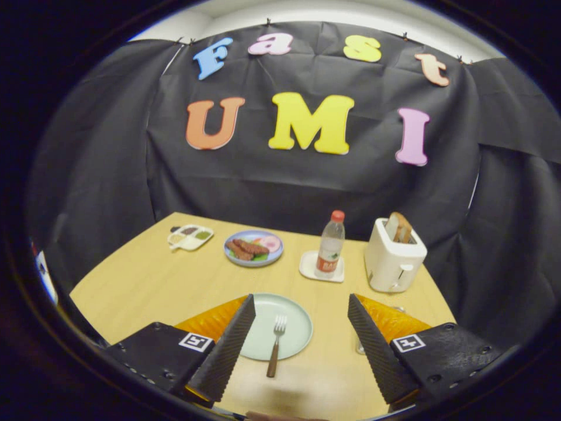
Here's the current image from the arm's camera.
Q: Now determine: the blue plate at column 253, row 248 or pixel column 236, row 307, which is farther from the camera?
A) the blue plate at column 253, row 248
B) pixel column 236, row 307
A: A) the blue plate at column 253, row 248
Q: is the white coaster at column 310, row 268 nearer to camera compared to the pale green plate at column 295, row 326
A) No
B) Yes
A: A) No
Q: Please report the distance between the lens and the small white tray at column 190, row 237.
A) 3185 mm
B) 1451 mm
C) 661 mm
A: C) 661 mm
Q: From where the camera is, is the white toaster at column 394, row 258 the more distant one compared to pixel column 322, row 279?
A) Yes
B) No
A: B) No
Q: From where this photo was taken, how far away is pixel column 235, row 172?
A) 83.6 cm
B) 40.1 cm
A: A) 83.6 cm
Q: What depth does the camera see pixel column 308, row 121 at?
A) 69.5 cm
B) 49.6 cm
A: A) 69.5 cm
